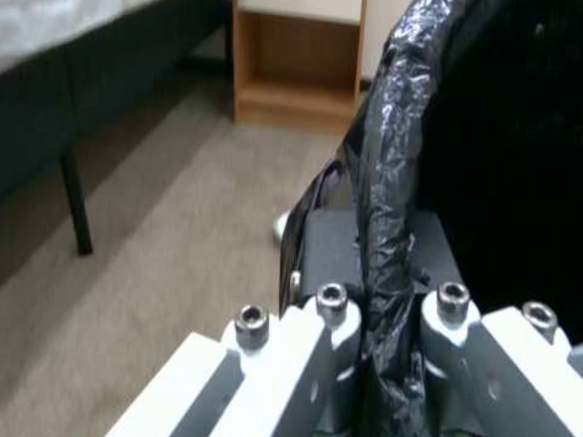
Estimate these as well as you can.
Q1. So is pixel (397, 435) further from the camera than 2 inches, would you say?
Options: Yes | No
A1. Yes

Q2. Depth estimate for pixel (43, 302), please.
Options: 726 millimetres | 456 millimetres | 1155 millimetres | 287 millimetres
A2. 726 millimetres

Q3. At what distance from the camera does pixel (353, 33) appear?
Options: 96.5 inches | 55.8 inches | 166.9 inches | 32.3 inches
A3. 55.8 inches

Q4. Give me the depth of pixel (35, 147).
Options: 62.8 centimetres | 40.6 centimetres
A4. 62.8 centimetres

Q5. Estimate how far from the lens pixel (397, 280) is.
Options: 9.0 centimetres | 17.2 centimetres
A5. 9.0 centimetres

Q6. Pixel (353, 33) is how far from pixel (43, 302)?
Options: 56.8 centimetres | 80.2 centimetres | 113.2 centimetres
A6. 113.2 centimetres

